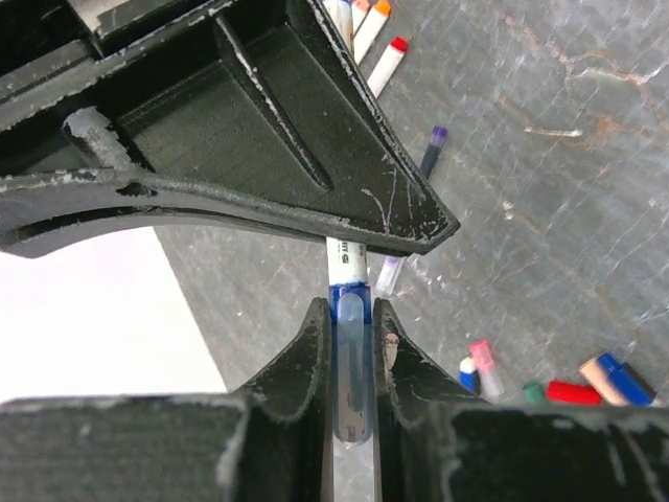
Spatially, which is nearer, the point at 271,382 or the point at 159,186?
the point at 271,382

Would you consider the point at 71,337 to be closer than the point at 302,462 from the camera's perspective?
No

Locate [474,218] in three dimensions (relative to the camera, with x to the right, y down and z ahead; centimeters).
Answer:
(9.7, -2.3, 30.8)

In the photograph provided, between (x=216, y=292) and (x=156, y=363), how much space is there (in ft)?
0.424

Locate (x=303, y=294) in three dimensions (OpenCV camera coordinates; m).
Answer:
(-0.031, 0.045, 0.468)

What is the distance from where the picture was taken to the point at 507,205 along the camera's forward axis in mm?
289

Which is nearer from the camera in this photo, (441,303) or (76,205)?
(76,205)

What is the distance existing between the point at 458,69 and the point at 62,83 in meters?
0.255

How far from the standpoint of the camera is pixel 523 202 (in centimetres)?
28.0

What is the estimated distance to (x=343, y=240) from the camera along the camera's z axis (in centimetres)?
12.3

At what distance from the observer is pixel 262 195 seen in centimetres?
11.0

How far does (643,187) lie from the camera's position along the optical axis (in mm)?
230

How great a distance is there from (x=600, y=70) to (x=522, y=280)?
13.2 centimetres

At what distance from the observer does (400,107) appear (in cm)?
33.2

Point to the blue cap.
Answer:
(352, 366)

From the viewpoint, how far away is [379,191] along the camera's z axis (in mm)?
117

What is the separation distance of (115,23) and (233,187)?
0.040m

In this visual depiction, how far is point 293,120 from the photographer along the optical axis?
0.112 metres
